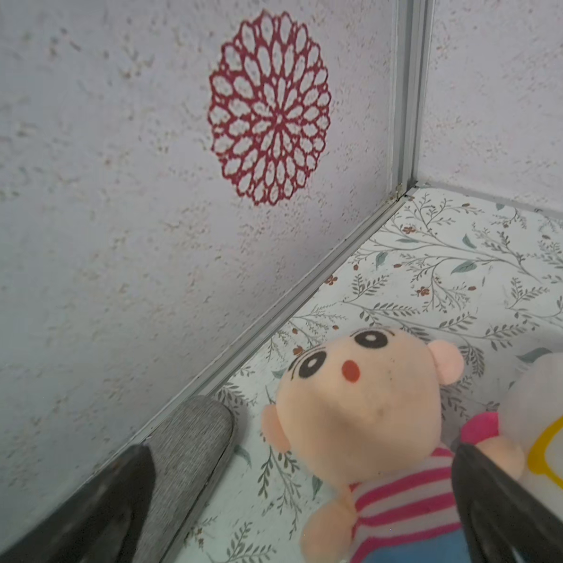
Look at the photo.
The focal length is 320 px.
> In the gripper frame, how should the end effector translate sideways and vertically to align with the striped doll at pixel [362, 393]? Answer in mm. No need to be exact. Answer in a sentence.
It's 31 millimeters to the right and 51 millimeters down in the gripper's frame.
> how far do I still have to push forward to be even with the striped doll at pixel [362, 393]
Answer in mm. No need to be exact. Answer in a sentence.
To be level with the striped doll at pixel [362, 393], the gripper must still advance 76 millimeters.
